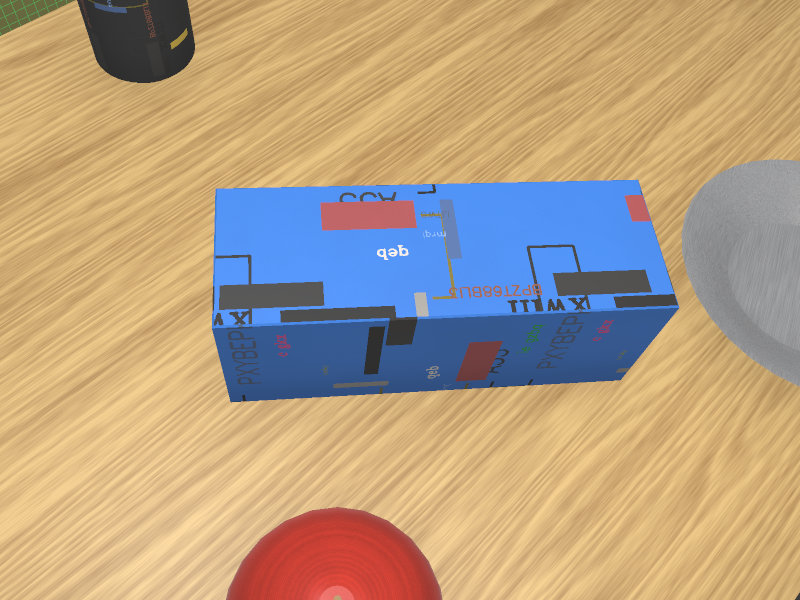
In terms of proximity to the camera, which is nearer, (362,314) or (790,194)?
(362,314)

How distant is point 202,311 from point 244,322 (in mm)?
96

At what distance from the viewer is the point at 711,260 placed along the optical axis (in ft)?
1.41

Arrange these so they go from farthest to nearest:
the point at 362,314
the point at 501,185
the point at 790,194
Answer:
the point at 790,194 → the point at 501,185 → the point at 362,314

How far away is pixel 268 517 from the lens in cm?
34.6

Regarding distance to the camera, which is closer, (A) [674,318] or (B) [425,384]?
(B) [425,384]

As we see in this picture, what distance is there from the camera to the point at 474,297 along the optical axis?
0.32m

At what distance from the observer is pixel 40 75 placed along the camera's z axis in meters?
0.47

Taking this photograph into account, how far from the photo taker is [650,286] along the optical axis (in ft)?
1.10

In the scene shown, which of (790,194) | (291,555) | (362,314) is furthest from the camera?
(790,194)

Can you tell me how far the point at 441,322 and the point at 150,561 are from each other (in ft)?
0.54

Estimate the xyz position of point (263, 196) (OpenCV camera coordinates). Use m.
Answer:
(-0.061, -0.046, 0.340)

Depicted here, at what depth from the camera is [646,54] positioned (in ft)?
1.73

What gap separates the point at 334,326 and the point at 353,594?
10.5 centimetres

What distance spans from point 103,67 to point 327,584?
0.35m

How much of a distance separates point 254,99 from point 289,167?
58mm

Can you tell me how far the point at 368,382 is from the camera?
1.205 ft

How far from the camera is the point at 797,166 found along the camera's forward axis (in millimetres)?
457

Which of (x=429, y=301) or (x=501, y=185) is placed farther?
(x=501, y=185)

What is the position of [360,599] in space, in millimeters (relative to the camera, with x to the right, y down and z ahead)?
(-13, 101, 260)

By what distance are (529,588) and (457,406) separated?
0.09 m

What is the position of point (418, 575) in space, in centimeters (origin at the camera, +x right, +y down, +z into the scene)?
(0.7, 9.9, 27.7)

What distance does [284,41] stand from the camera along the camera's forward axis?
501mm
